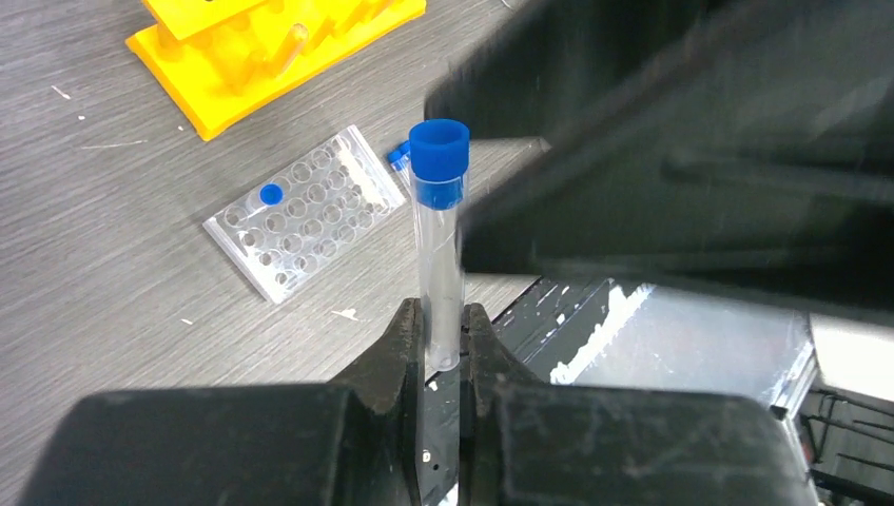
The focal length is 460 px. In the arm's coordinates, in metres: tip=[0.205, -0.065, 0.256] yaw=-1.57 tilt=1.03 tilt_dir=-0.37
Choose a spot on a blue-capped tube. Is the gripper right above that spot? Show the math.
Blue-capped tube: at (439, 136)
Going straight down, the gripper lands at: (292, 292)
Gap right in the image: about -0.026 m, after correcting for the viewing angle (in raw pixels, the point is right of the landing spot)
Gap up in the image: about 0.041 m
Image right, in the arm's axes = (cos(yaw), sin(yaw)) = (cos(-1.57), sin(-1.57)) = (0.001, -1.000)
Image up, in the arm's axes = (-sin(yaw), cos(yaw)) = (1.000, 0.001)
Move = gap right * image right + gap up * image up = -0.026 * (0.001, -1.000) + 0.041 * (1.000, 0.001) = (0.041, 0.026) m
New position = tip + move = (0.205, -0.065) + (0.041, 0.026) = (0.246, -0.039) m
Length of the move = sqrt(0.041^2 + 0.026^2) = 0.049 m
Lined up (within 0.02 m)? 0.049 >= 0.02, so no
